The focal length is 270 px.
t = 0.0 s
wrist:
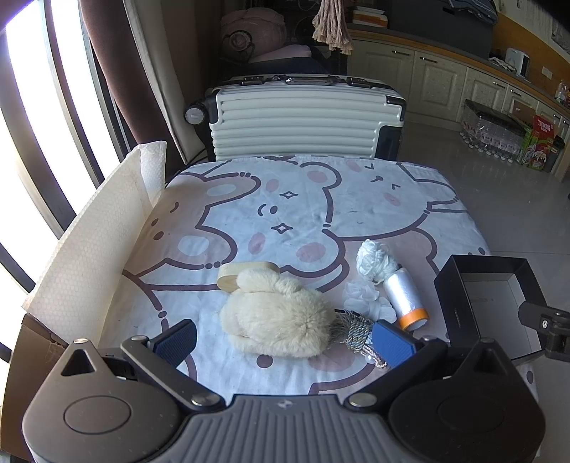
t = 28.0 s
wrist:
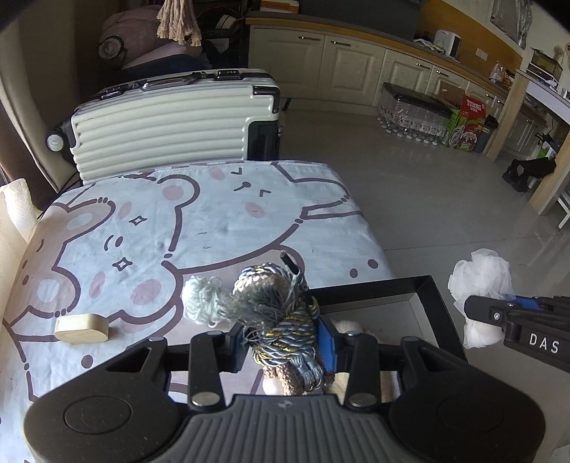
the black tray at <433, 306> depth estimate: 12.9 inches
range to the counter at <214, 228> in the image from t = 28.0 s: 17.1 inches
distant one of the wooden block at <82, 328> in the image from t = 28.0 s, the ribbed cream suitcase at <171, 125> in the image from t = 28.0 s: the ribbed cream suitcase
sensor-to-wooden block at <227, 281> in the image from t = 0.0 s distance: 14.7 inches
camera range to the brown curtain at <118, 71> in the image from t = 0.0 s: 14.3 inches
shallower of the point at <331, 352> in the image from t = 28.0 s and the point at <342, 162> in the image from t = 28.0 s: the point at <331, 352> in the image from t = 28.0 s
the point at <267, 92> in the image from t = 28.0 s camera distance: 17.9 inches
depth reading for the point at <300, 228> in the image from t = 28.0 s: 17.8 inches
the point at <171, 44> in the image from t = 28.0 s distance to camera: 19.9 inches
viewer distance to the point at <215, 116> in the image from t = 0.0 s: 21.6 inches
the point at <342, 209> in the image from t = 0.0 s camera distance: 19.9 inches
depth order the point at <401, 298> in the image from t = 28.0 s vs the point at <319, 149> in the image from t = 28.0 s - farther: the point at <319, 149> in the image from t = 28.0 s
